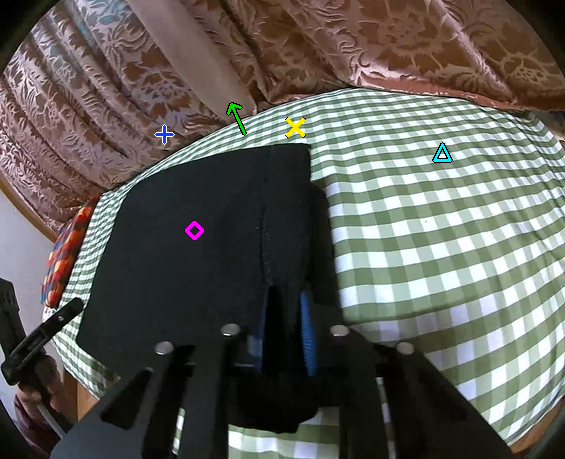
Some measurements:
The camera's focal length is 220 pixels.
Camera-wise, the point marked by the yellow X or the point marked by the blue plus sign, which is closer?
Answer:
the point marked by the yellow X
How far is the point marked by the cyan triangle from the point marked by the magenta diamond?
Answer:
around 29.0cm
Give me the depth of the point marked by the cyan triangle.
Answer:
around 19.9cm
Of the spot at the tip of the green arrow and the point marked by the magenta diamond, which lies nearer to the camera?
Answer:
the point marked by the magenta diamond
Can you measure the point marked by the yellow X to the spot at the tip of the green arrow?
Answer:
around 19.1cm
